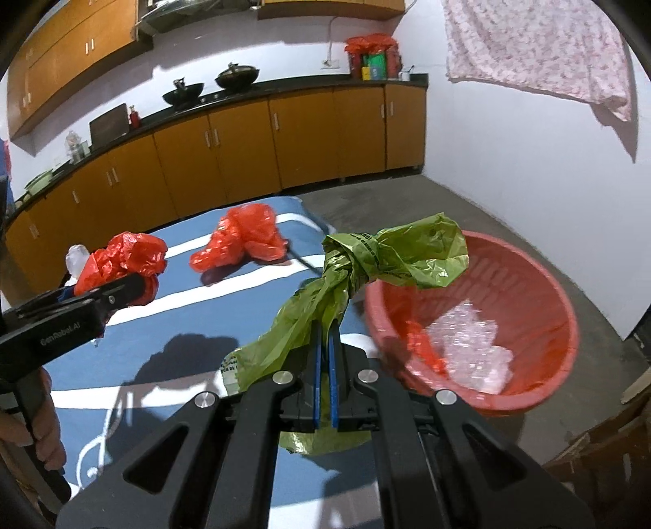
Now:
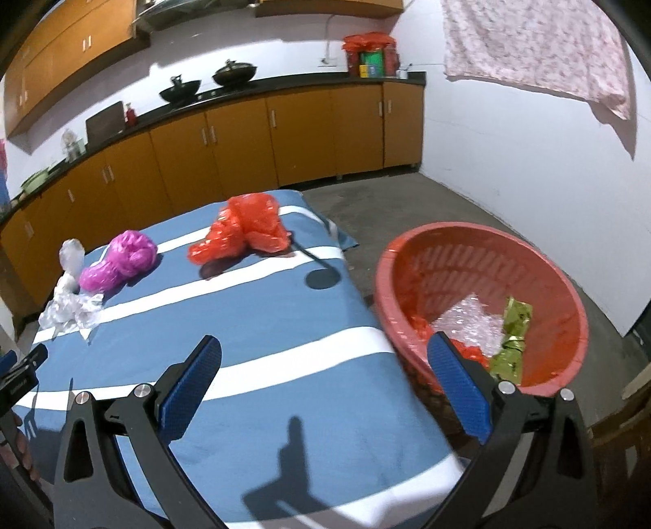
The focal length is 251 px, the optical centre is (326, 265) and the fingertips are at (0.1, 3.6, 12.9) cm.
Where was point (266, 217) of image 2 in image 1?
[263, 227]
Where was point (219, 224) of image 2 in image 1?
[219, 233]
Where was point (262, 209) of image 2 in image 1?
[260, 219]
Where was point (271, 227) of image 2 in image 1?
[268, 236]
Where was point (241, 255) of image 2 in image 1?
[240, 262]
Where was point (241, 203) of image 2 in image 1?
[240, 214]
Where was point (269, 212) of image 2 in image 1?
[266, 222]
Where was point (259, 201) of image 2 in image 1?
[257, 211]
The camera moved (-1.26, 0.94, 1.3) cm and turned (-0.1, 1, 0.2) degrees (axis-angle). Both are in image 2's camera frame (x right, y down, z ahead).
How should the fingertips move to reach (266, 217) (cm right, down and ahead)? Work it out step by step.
Same point in image 1: (263, 227)
Lens distortion: small
Corrected for the turn = (263, 227) rotated by (0.1, -1, -0.2) degrees = (258, 227)
Shift in y = 227 - 217 = 10 px
Pixels from centre = 227 - 265 = -38 px
Depth = (focal length × move down - pixels from centre × move ahead) / shift = (251 × 0.94 - (-38) × 1.3) / 10 = (235.94 - (-49.4)) / 10 = 285.34 / 10 = 28.5 cm
Right of the camera ≈ -7.0 cm
Down from the camera ≈ -5.6 cm
Offset = (right, down, depth) - fingertips = (-7.0, -5.6, 28.5) - (0.1, 3.6, 12.9) = (-7.1, -9.2, 15.6) cm
Between the fingers? no
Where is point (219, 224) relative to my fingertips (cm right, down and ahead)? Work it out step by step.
Same point in image 1: (219, 233)
Lens distortion: small
Corrected for the turn = (219, 233) rotated by (0.1, -1, -0.2) degrees = (214, 233)
Shift in y = 233 - 224 = 9 px, too small to triangulate
Depth ≈ 27.8 cm
Right of the camera ≈ -12.8 cm
Down from the camera ≈ -4.9 cm
Offset = (right, down, depth) - fingertips = (-12.8, -4.9, 27.8) - (0.1, 3.6, 12.9) = (-12.9, -8.5, 14.9) cm
Between the fingers? no
